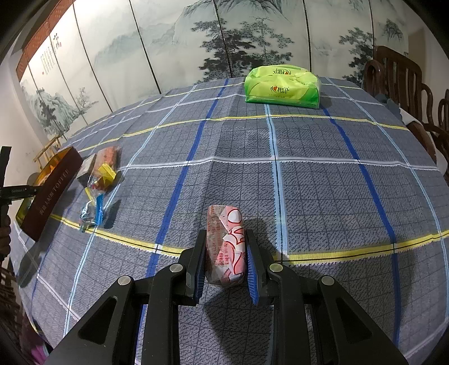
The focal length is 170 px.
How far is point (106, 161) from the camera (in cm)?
23.3
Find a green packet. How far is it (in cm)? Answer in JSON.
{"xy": [276, 84], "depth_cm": 24.4}
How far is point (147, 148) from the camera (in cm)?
25.8
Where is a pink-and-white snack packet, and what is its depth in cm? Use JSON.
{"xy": [225, 237], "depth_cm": 9.9}
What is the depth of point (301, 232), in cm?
12.3
